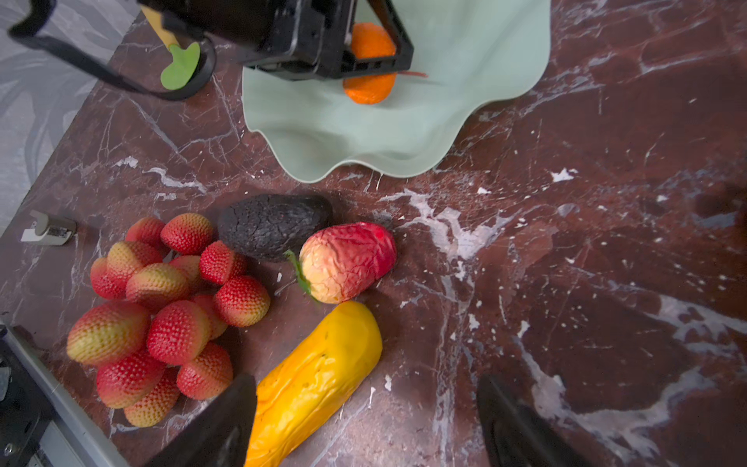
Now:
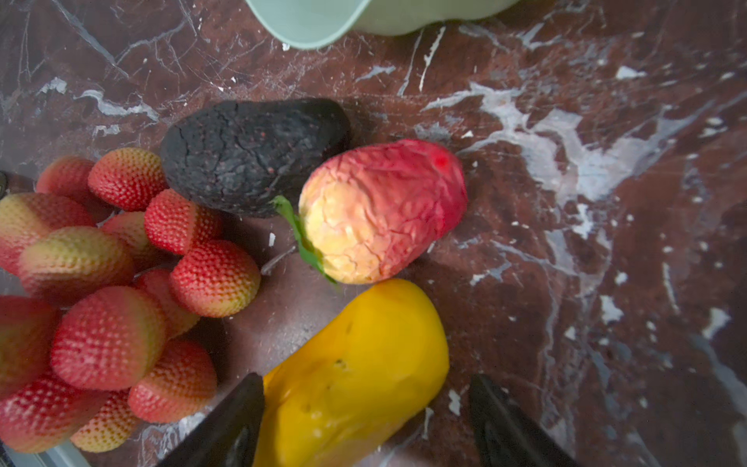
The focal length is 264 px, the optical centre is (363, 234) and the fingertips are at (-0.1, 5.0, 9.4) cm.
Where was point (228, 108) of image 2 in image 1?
[264, 200]
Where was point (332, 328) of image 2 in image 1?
[315, 335]
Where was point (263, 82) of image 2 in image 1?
[282, 175]
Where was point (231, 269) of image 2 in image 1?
[254, 294]
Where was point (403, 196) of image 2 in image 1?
[355, 253]
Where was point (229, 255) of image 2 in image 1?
[252, 285]
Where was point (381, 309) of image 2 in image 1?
[345, 321]
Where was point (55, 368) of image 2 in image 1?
[150, 344]
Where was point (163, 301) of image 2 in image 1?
[209, 312]
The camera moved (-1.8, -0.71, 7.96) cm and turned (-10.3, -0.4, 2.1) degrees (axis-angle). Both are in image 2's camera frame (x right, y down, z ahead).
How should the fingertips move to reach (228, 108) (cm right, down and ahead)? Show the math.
Same point in image 1: (264, 200)
Lens distortion: small, but non-square pixels can throw off triangulation
Estimated depth: about 11.1 cm
Right of the camera: about -5.7 cm
Down from the camera: about -5.0 cm
Offset = (right, down, depth) - fingertips = (-5.7, -5.0, 11.1) - (-0.1, 5.0, 9.4) = (-5.6, -10.0, 1.7) cm
Between the fingers? no
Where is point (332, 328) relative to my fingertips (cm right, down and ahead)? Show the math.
Same point in image 1: (315, 335)
Lens distortion: small, but non-square pixels can throw off triangulation
Estimated depth: about 10.1 cm
Right of the camera: about -1.2 cm
Down from the camera: about 3.4 cm
Offset = (right, down, depth) - fingertips = (-1.2, 3.4, 10.1) - (-0.1, 5.0, 9.4) = (-1.1, -1.6, 0.7) cm
Between the fingers? maybe
